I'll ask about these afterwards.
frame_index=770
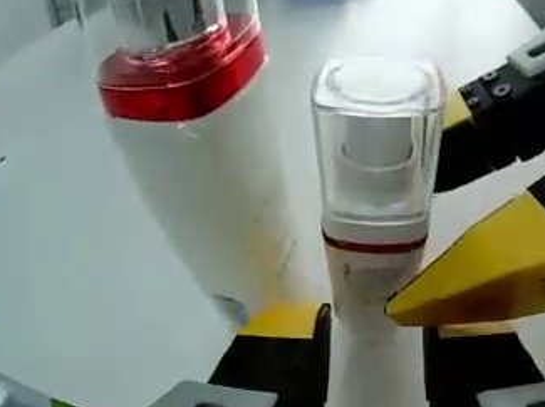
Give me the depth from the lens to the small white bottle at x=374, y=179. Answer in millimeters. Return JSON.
{"answer_mm": 75}
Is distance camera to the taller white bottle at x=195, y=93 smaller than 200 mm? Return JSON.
{"answer": true}
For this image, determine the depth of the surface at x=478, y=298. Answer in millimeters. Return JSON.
{"answer_mm": 70}
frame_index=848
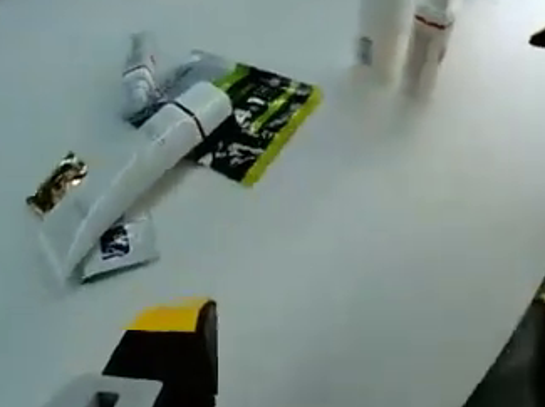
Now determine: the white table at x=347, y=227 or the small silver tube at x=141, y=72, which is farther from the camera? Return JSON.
{"answer": "small silver tube"}
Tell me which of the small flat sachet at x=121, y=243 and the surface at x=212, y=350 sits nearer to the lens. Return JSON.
{"answer": "surface at x=212, y=350"}
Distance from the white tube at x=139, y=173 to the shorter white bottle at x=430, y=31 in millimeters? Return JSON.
{"answer_mm": 245}
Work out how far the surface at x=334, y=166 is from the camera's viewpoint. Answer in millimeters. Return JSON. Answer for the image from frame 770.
{"answer_mm": 77}
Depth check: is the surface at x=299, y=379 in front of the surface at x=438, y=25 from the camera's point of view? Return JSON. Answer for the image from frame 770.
{"answer": true}
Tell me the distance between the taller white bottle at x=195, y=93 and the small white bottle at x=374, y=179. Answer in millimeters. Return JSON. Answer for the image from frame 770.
{"answer_mm": 43}
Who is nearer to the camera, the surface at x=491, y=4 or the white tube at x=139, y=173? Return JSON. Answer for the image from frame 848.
{"answer": "white tube at x=139, y=173"}
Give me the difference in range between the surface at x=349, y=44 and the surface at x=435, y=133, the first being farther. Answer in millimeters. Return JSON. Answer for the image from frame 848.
{"answer_mm": 81}
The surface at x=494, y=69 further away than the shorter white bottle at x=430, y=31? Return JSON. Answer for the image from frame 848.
{"answer": true}
